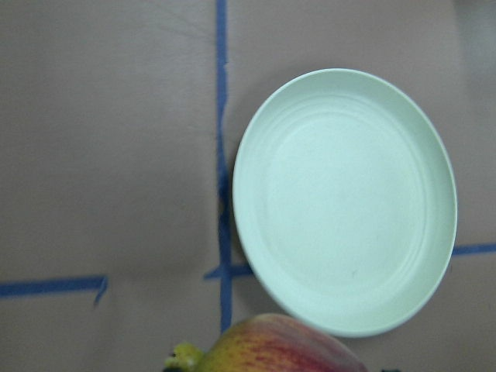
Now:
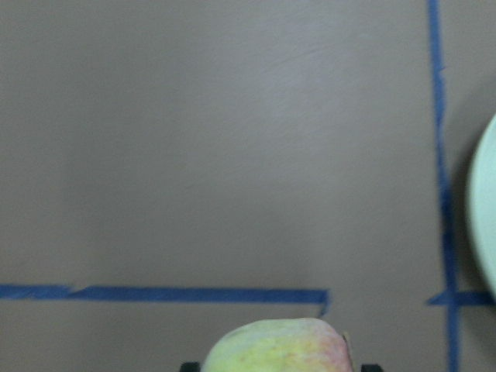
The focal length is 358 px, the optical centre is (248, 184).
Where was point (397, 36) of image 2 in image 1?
[185, 28]
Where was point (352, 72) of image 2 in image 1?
[138, 61]
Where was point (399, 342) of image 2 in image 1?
[176, 315]
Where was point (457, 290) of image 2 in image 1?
[231, 262]
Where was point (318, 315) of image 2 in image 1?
[96, 300]
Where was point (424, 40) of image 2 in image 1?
[211, 34]
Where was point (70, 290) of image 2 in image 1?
out of view
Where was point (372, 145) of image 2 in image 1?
[156, 133]
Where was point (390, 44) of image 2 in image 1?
[179, 36]
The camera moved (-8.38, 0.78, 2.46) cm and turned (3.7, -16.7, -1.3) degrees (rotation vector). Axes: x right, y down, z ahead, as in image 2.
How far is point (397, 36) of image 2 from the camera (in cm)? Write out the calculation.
Same point in image 1: (185, 28)
Lens distortion: small
Corrected for the turn = (185, 28) rotated by (-3.7, 16.7, 1.3) degrees = (294, 56)
Parallax in x = 294 - 397 = -103 px
Pixels from centre = 294 - 248 = 46 px
Depth = (focal length * move right - pixels from centre * move ahead) / parallax = (358 * (-8.38) - 46 * 2.46) / (-103) = (-3000.04 - 113.16) / (-103) = -3113.2 / (-103) = 30.2 cm
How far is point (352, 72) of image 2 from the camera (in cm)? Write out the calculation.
Same point in image 1: (138, 61)
Lens distortion: small
Corrected for the turn = (138, 61) rotated by (-3.7, 16.7, 1.3) degrees = (249, 90)
Parallax in x = 249 - 352 = -103 px
Pixels from centre = 249 - 248 = 1 px
Depth = (focal length * move right - pixels from centre * move ahead) / parallax = (358 * (-8.38) - 1 * 2.46) / (-103) = (-3000.04 - 2.46) / (-103) = -3002.5 / (-103) = 29.2 cm
